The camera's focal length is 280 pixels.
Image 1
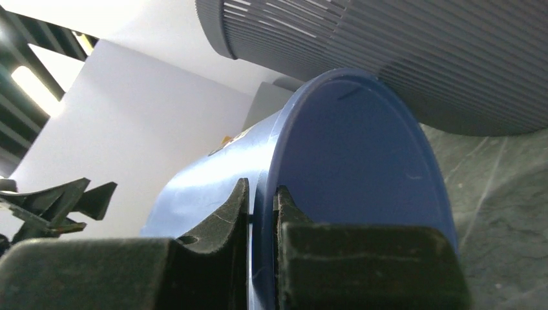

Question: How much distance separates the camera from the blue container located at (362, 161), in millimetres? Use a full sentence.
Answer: The camera is separated from the blue container located at (362, 161) by 239 mm.

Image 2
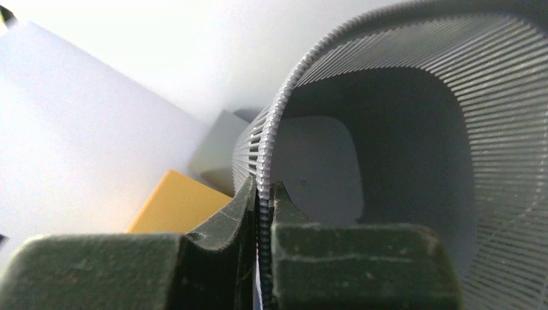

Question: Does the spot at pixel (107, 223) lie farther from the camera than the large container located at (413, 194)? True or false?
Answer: true

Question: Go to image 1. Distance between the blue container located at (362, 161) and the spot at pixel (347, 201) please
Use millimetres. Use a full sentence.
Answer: The blue container located at (362, 161) and the spot at pixel (347, 201) sit about 36 mm from each other.

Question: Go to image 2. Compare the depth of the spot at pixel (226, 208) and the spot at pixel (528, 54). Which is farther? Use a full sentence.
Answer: Between the spot at pixel (528, 54) and the spot at pixel (226, 208), the one that lies farther from the camera is the spot at pixel (528, 54).

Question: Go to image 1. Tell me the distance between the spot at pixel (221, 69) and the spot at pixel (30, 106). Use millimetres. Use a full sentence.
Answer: The segment joining the spot at pixel (221, 69) and the spot at pixel (30, 106) has a length of 3047 mm.

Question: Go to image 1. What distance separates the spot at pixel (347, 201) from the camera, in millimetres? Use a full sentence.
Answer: Relative to the camera, the spot at pixel (347, 201) sits at a depth of 234 mm.

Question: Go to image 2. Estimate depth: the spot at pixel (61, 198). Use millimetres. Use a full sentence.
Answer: Along the camera's viewing axis, the spot at pixel (61, 198) is 684 mm out.

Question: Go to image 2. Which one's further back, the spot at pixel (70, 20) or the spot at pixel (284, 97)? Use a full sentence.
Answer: Ranking the spot at pixel (70, 20) and the spot at pixel (284, 97) by depth, the farther comes out as the spot at pixel (70, 20).

